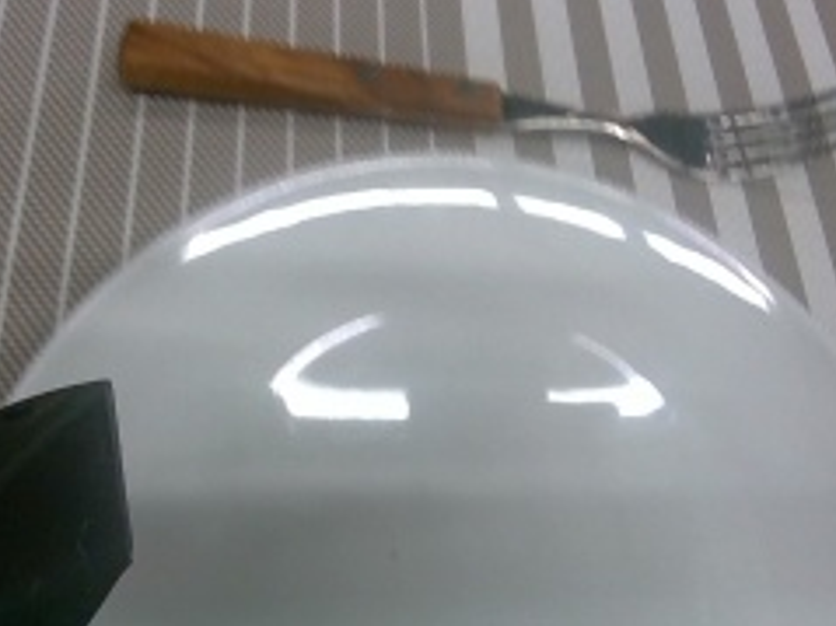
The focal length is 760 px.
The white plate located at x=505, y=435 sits 18 centimetres from the camera.
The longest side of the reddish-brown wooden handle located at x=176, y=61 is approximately 10 centimetres.
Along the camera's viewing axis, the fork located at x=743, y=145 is 23 centimetres out.
